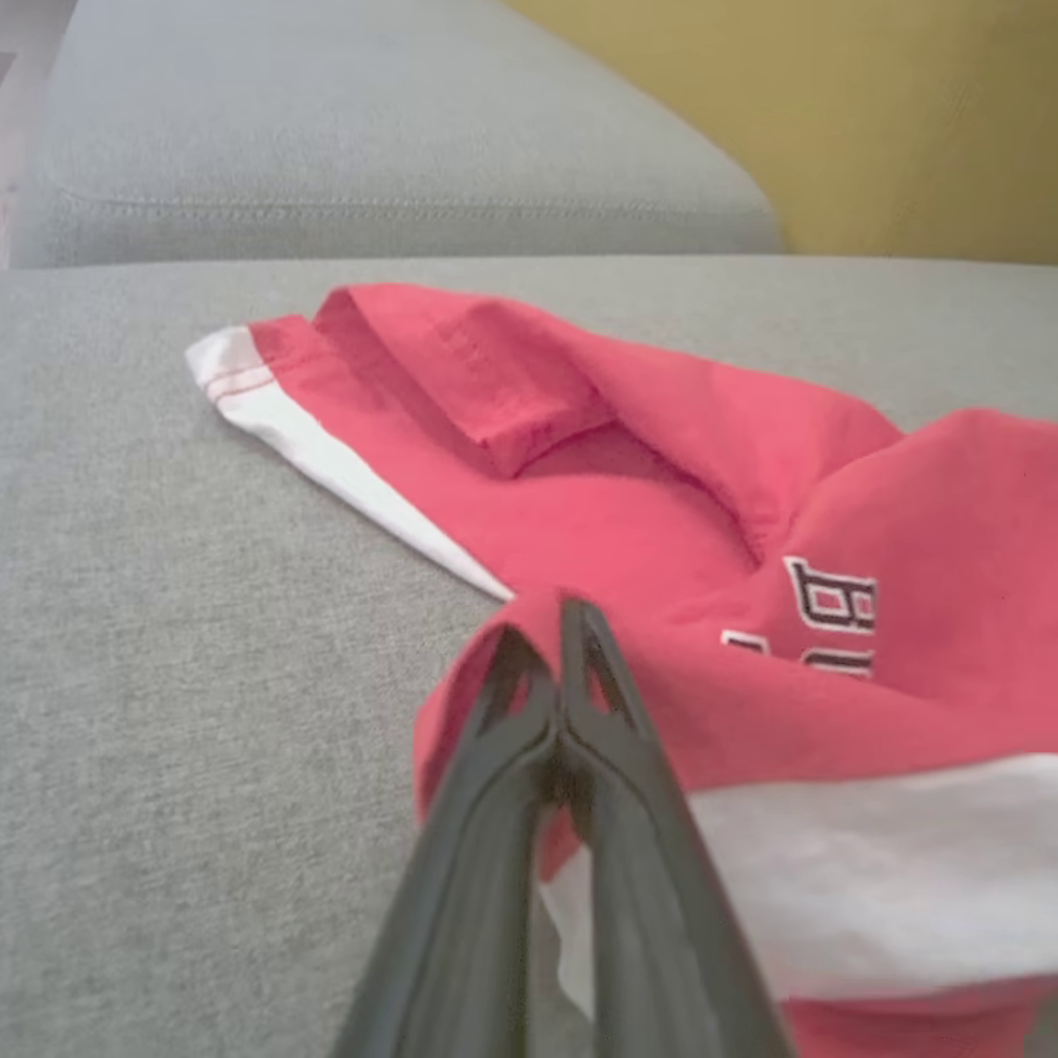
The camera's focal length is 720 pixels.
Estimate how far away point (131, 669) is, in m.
0.140
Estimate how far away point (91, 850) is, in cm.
11.7
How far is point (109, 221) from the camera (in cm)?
40.2
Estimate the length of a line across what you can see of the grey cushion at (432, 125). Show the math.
True size ≈ 50.7 cm
Edge pixels: (39, 133), (681, 120)
Size in the image = √((681 − 39)² + (133 − 120)²) = 642 px
